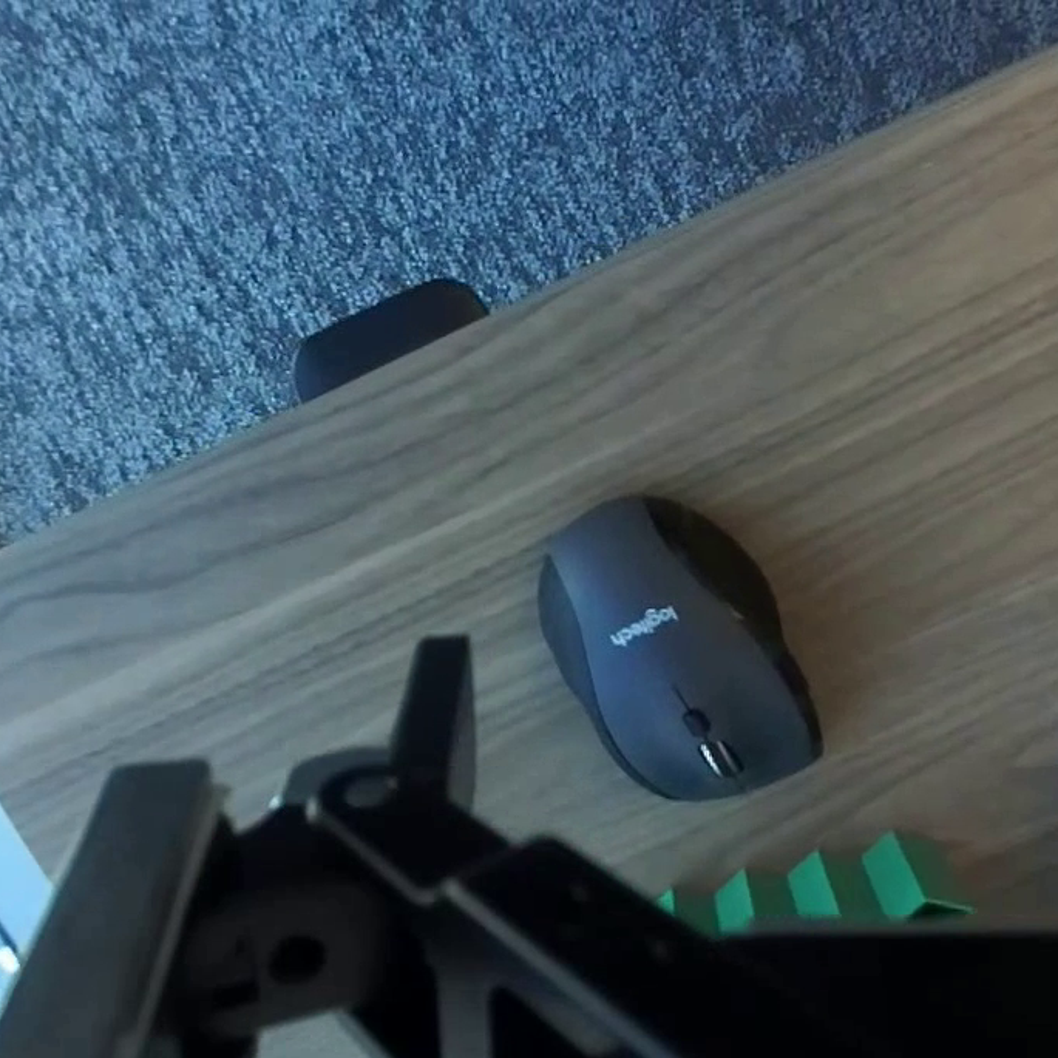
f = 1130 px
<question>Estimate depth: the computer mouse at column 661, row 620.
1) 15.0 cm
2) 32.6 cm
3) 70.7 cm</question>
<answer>2</answer>
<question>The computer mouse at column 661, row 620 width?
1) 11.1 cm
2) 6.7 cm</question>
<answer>2</answer>
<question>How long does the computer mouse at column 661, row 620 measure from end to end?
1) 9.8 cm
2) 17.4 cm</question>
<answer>1</answer>
